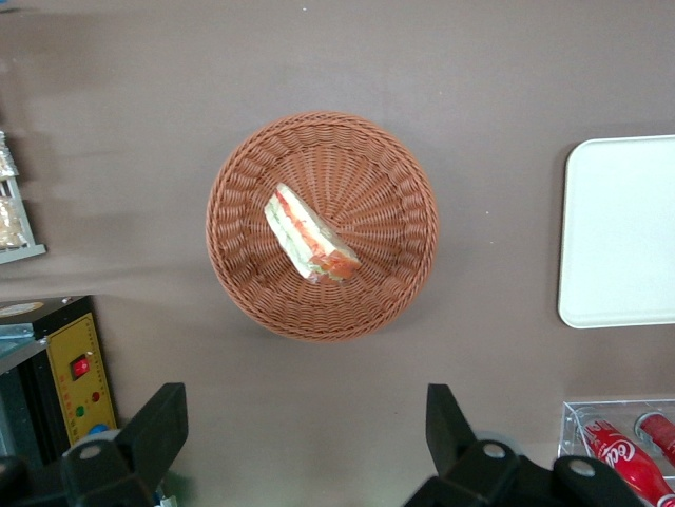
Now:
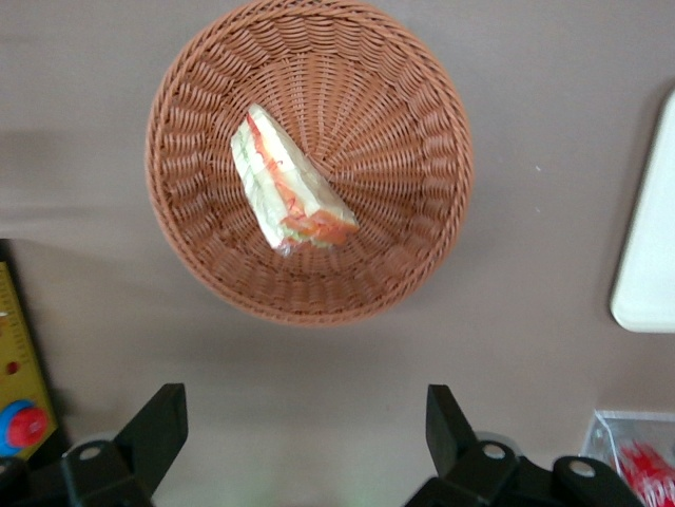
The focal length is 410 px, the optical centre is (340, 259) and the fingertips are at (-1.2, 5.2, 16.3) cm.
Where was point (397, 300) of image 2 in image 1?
[393, 316]
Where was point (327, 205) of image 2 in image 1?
[339, 247]
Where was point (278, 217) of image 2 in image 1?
[308, 256]
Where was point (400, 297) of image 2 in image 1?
[395, 313]
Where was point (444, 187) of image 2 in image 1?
[419, 230]
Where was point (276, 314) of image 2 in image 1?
[304, 334]
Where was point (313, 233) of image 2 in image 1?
[330, 268]
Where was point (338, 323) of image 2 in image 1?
[351, 338]
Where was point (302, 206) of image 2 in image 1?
[323, 248]
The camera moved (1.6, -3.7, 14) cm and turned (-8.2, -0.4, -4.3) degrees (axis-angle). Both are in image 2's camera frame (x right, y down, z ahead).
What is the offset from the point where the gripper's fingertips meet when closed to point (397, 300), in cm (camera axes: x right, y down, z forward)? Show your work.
In image 1: (393, 316)
Lens distortion: small
With the camera's turn undone = (393, 316) rotated by (8.2, 0.4, 4.3) degrees = (393, 261)
Parallax in y = 261 − 300 = -39 px
Pixels from centre = 261 − 259 = 2 px
Depth = (focal length × move down − pixels from centre × move ahead) / parallax = (410 × (-3.7) − 2 × 14) / (-39) = (-1517 − 28) / (-39) = -1545 / (-39) = 39.6 cm
Right of the camera = (x − centre x) × depth / focal length = (397 − 340) × 39.6 / 410 = 5.5 cm
Down from the camera = (y − centre y) × depth / focal length = (300 − 259) × 39.6 / 410 = 4.0 cm
Offset = (right, down, depth) − fingertips = (5.5, 4.0, 39.6) − (-1.2, 5.2, 16.3) = (6.7, -1.2, 23.3) cm
Is that point where the fingertips would close? no
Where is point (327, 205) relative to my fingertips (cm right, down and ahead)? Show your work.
In image 1: (339, 247)
Lens distortion: small
With the camera's turn undone = (339, 247) rotated by (8.2, 0.4, 4.3) degrees = (345, 188)
Parallax in x = 345 − 327 = 18 px
Pixels from centre = 345 − 340 = 5 px
Depth = (focal length × move right − pixels from centre × move ahead) / parallax = (410 × 1.6 − 5 × 14) / 18 = (656 − 70) / 18 = 586 / 18 = 32.6 cm
Right of the camera = (x − centre x) × depth / focal length = (327 − 340) × 32.6 / 410 = -1.0 cm
Down from the camera = (y − centre y) × depth / focal length = (205 − 259) × 32.6 / 410 = -4.3 cm
Offset = (right, down, depth) − fingertips = (-1.0, -4.3, 32.6) − (-1.2, 5.2, 16.3) = (0.2, -9.5, 16.3) cm
Is that point where the fingertips would close? no
